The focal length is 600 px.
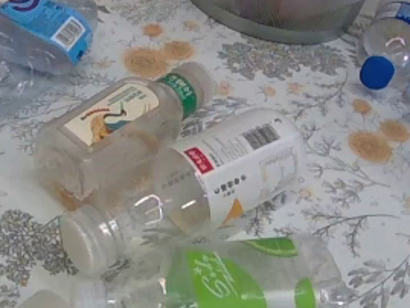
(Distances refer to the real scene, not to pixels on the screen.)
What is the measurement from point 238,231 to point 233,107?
13.8cm

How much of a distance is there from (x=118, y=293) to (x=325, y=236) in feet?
0.598

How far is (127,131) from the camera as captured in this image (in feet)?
1.370

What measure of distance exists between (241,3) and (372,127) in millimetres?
182

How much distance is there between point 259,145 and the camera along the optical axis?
0.421 meters

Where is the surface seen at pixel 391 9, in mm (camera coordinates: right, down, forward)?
(195, -152, 629)

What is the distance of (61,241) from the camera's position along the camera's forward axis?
38.0 cm

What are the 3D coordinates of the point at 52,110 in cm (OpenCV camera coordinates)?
(-12.9, -3.7, 49.1)

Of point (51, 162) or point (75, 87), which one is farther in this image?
point (75, 87)

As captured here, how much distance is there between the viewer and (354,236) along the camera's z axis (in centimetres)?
47.2

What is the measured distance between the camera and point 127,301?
347 mm

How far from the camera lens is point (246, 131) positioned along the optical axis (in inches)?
16.71

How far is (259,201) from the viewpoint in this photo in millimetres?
430

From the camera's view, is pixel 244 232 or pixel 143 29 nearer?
pixel 244 232

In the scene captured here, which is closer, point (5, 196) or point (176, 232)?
point (176, 232)

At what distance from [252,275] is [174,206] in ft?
0.222

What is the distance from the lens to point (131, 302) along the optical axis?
0.346 metres
